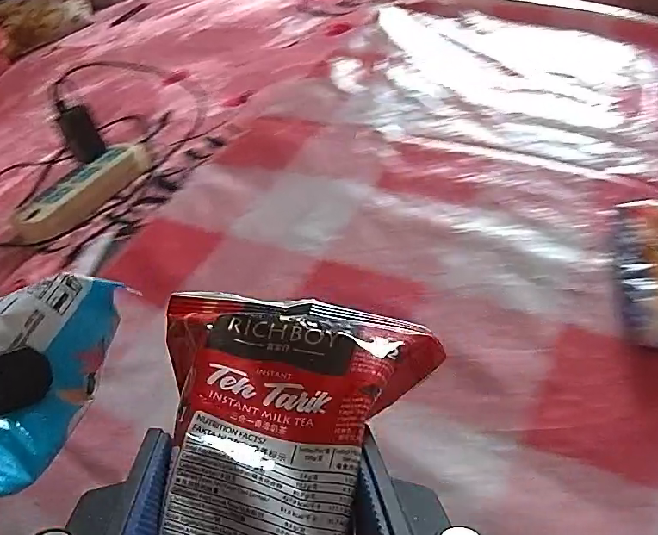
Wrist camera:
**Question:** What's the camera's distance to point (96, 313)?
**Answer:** about 0.161 m

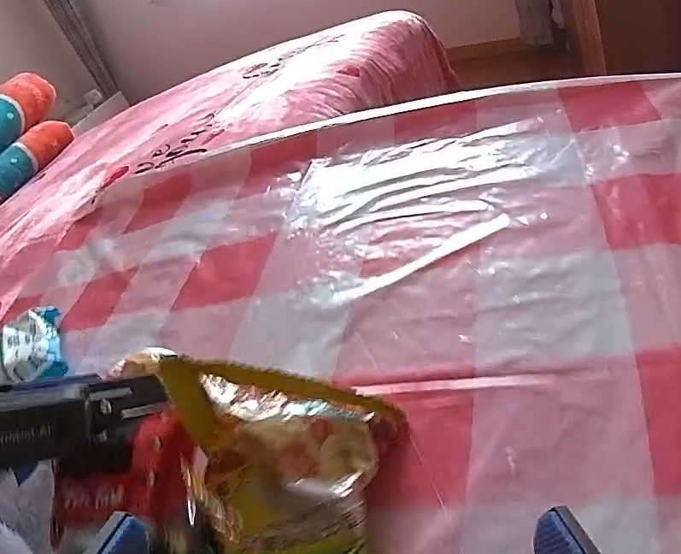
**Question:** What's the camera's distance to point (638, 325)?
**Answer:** about 0.168 m

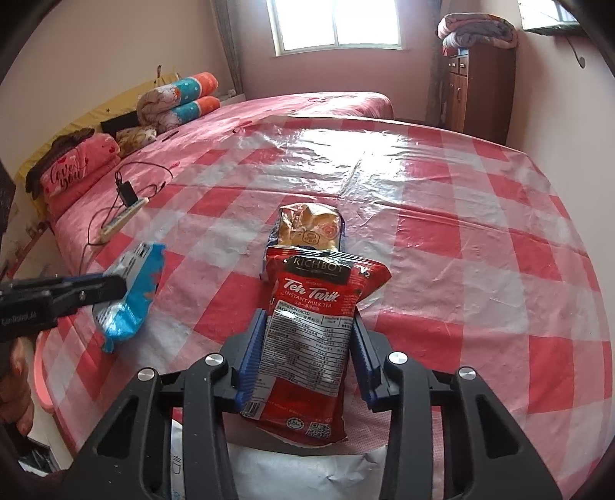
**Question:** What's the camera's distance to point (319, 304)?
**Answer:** about 0.112 m

